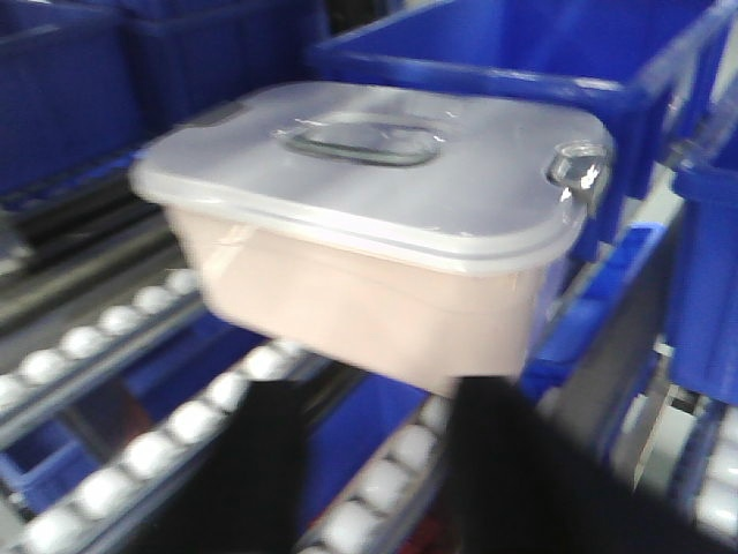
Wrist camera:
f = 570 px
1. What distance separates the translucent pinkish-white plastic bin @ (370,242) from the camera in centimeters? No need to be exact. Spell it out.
thirty-two centimetres
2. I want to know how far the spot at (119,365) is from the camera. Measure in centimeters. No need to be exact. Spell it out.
fifty centimetres
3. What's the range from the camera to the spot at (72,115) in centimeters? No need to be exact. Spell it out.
sixty-nine centimetres
